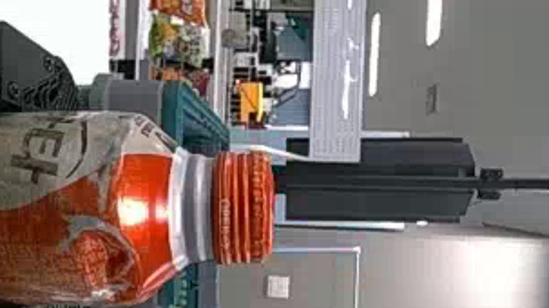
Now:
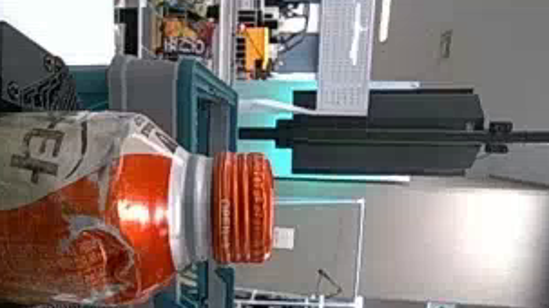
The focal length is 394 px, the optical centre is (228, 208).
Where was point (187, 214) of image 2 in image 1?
moved
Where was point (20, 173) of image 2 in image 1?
moved
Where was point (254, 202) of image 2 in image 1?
moved
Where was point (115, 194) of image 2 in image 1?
moved
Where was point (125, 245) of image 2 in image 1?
moved
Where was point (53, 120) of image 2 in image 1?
on the gripper
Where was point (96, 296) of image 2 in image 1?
moved
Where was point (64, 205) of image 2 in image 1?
moved
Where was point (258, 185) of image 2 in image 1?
moved
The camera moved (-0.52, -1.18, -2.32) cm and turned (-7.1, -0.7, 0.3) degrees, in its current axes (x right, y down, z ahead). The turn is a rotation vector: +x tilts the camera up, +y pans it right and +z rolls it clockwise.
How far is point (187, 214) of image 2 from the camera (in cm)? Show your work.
In image 1: it moved, so can't triangulate
Depth by eye ~ 12.5 cm
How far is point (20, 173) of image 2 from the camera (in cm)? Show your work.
In image 1: it moved, so can't triangulate
Depth by eye ~ 12.1 cm
